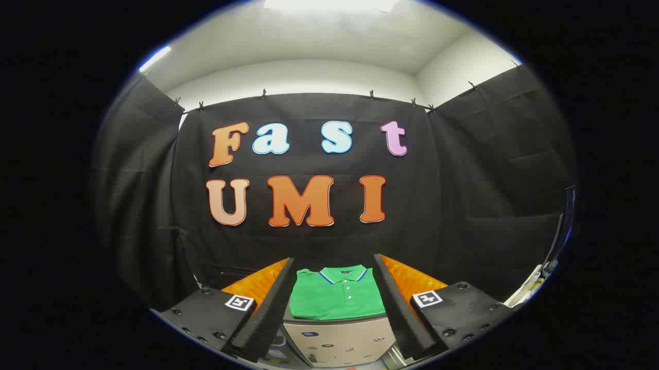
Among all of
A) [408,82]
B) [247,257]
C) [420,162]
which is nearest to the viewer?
[247,257]

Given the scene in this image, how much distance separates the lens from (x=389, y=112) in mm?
1045

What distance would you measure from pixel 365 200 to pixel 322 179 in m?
0.280

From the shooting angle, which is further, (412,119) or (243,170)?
(412,119)

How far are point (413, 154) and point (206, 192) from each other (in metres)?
1.394

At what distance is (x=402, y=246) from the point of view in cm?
94.7

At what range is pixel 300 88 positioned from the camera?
1.169m

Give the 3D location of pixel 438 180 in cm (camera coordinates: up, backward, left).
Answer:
(5.7, -103.1, -75.4)

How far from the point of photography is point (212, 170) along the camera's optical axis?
0.826 m

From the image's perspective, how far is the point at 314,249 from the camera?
0.880m

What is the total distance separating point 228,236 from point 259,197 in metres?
0.361

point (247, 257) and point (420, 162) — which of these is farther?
point (420, 162)

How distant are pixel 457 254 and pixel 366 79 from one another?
6.355 ft

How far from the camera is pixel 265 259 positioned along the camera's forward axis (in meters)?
0.837

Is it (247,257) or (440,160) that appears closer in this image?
(247,257)

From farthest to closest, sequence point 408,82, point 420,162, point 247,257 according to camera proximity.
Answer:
point 408,82
point 420,162
point 247,257

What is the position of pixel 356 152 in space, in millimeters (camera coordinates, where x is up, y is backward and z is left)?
(237, -966, -133)

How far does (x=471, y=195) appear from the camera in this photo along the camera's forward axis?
823 millimetres

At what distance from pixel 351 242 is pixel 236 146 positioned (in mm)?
957

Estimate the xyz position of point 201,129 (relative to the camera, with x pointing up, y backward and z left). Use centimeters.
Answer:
(48.4, -82.3, 96.3)

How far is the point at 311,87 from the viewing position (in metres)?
1.186

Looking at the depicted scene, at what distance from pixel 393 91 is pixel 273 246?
1854mm

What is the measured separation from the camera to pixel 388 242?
93.8cm
